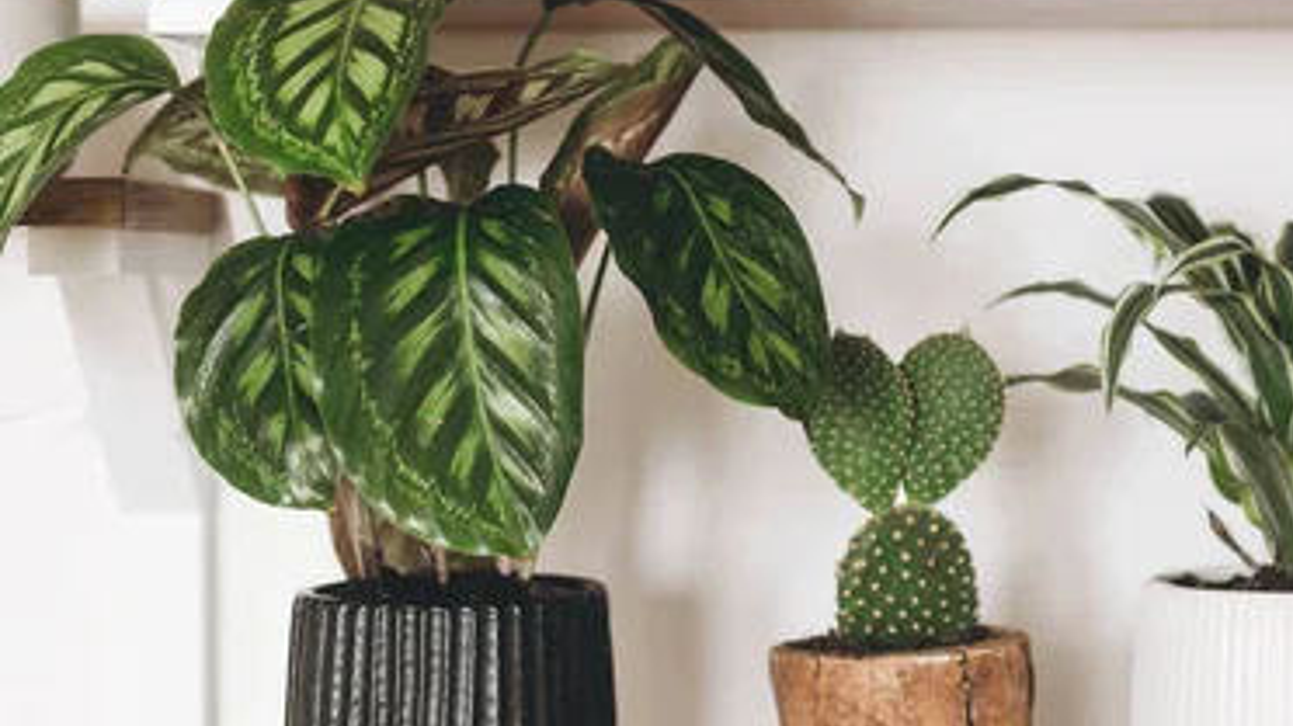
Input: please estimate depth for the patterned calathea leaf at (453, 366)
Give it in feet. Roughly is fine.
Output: Approximately 4 feet.
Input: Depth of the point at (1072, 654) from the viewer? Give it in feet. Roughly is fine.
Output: That's 5 feet.
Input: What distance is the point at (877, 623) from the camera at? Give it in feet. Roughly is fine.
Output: Depth: 5 feet.
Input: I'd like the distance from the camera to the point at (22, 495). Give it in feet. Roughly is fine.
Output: About 5 feet from the camera.
